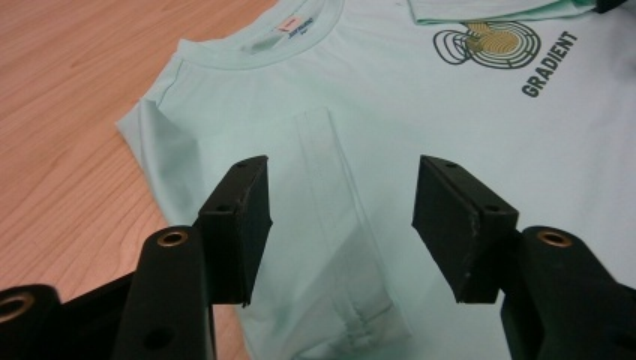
The scene depth at the point at (465,308) is one hundred twenty-nine millimetres.
The Euclidean distance from the point at (626,225) to the point at (167,117) measures two hundred thirty-four millimetres.
The camera is separated from the point at (309,260) by one hundred forty-two millimetres.
The straight-line distance between the point at (591,18) and the point at (287,99) is two hundred nine millimetres.
In camera coordinates, the point at (626,225) has a depth of one hundred forty-three millimetres.
